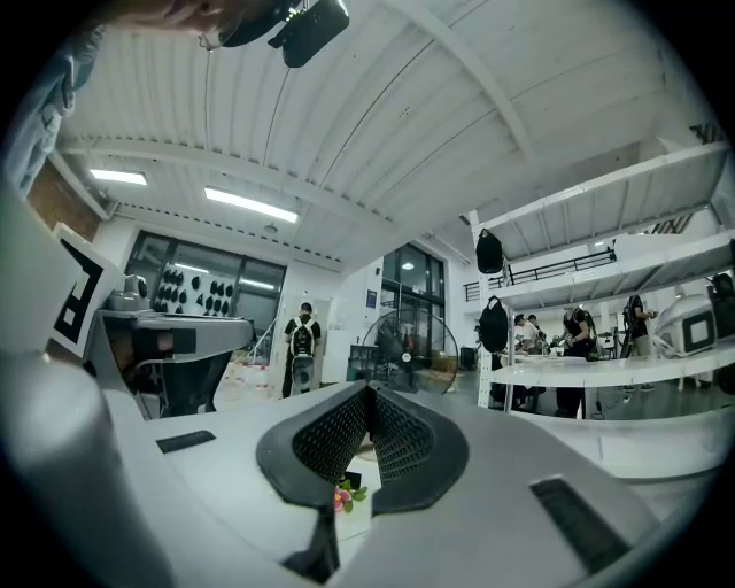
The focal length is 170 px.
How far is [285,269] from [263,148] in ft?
8.52

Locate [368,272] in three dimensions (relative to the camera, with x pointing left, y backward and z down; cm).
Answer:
(3.6, -455.1, -63.2)

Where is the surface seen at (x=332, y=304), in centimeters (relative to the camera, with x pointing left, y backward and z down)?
(82.0, -379.1, 18.5)

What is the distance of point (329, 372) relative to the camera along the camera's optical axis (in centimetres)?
307.1

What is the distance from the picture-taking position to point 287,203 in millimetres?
2185

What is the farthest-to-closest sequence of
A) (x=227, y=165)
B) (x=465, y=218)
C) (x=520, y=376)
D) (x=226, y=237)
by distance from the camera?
1. (x=465, y=218)
2. (x=226, y=237)
3. (x=227, y=165)
4. (x=520, y=376)

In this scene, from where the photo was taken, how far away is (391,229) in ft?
8.20

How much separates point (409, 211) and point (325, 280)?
7.766 feet

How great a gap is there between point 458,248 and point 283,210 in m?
6.90

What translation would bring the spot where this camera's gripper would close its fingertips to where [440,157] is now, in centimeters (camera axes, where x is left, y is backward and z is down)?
(-71.6, -128.1, -144.1)

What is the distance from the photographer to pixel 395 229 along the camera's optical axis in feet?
8.37

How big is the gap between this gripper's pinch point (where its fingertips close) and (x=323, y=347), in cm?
326.7

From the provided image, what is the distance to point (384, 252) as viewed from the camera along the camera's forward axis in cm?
292.0

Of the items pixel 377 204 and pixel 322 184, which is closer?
pixel 322 184

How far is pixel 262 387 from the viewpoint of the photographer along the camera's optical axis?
8.088 ft

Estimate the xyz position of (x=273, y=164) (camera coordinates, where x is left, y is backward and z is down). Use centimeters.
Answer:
(107.8, -153.1, -149.0)

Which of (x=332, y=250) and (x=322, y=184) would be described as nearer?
(x=322, y=184)

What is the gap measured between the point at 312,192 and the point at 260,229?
1.68 metres

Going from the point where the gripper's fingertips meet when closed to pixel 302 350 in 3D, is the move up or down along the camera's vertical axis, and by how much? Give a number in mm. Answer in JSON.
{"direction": "down", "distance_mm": 640}

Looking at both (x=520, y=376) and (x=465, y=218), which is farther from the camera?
(x=465, y=218)

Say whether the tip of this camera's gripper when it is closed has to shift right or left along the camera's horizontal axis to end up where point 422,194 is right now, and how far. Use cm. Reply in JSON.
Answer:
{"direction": "right", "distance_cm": 65.5}

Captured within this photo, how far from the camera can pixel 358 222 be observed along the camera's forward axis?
2233 mm

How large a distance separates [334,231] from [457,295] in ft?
18.85

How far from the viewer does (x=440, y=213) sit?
1.93 m

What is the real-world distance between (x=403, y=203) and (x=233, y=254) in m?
3.49

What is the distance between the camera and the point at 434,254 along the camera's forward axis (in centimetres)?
675.9

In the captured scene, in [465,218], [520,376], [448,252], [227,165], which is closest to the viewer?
[520,376]
